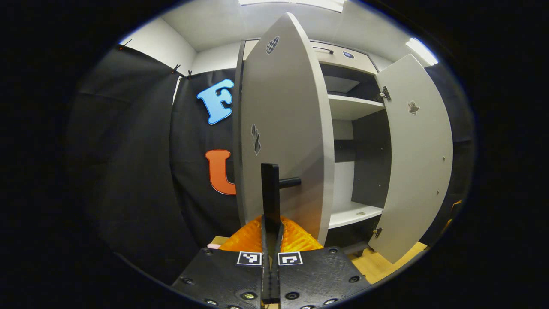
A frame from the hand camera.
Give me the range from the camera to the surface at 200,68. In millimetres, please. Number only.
771

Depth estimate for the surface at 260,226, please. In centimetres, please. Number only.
11.2

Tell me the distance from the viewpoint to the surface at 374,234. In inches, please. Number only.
12.8

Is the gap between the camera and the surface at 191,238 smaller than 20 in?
No.

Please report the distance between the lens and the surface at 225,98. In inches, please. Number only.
28.7

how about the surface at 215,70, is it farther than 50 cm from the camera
Yes.

